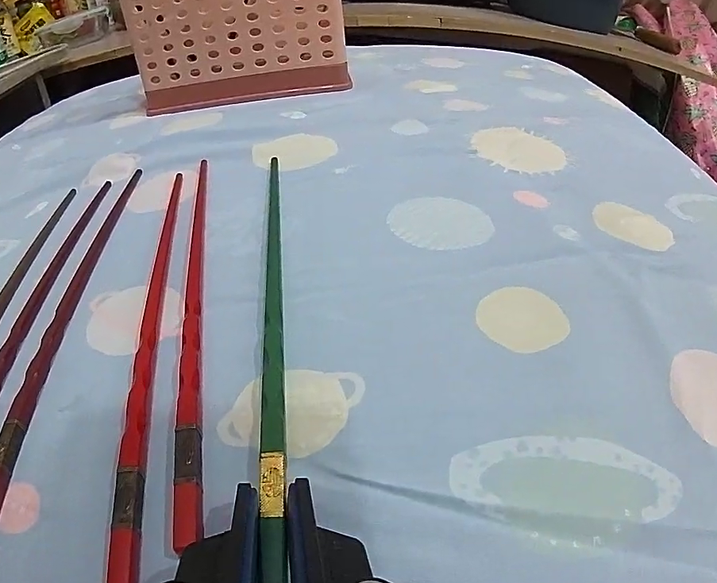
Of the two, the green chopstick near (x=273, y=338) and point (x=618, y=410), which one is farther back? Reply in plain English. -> The more distant is the green chopstick near (x=273, y=338).
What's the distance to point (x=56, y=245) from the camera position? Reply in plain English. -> Maybe 231 millimeters.
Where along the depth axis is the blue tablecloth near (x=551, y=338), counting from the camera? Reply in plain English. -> Its depth is about 165 millimeters.
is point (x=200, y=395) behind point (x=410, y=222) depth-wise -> Nope.
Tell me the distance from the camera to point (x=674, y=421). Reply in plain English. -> It's 136 millimeters away.
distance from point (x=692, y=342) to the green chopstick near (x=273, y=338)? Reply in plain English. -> Estimated: 164 millimeters.
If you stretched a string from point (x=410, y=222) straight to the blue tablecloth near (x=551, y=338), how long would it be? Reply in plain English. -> Straight line: 88 millimeters.
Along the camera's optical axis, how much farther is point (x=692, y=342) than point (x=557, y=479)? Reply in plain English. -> I'd say 40 millimeters.
